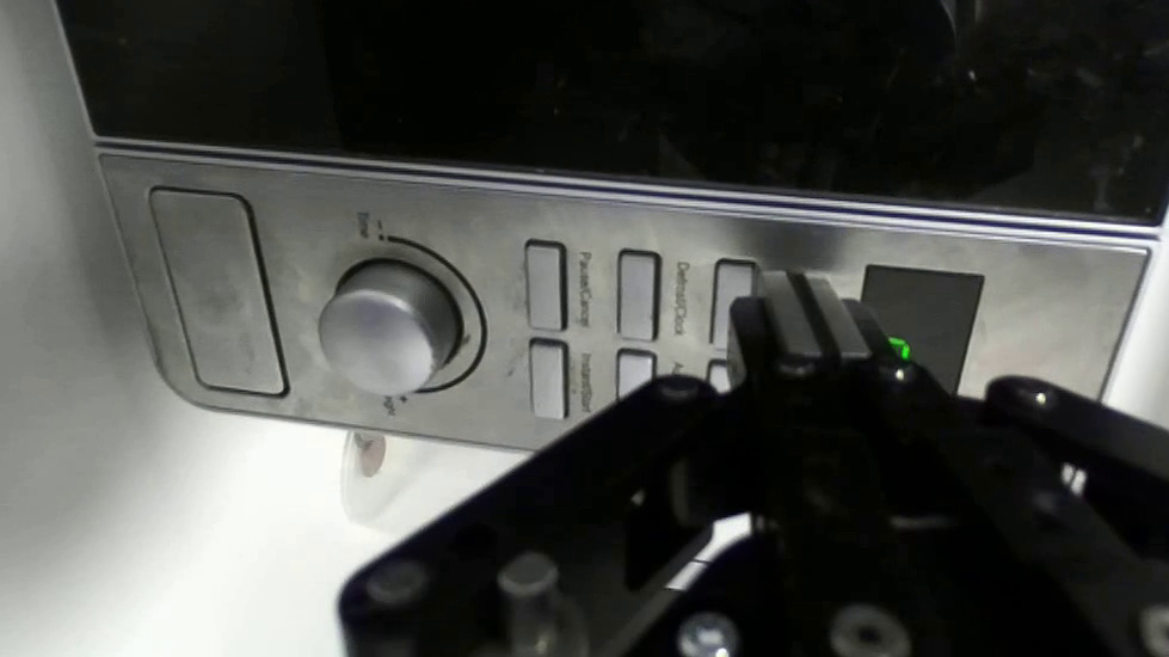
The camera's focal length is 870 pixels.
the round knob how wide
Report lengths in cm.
About 2.8 centimeters, judging by the image.
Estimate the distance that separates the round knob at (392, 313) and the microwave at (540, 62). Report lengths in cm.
They're about 6.6 centimeters apart.
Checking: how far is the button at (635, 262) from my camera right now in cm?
I'd estimate 19.2 centimeters.
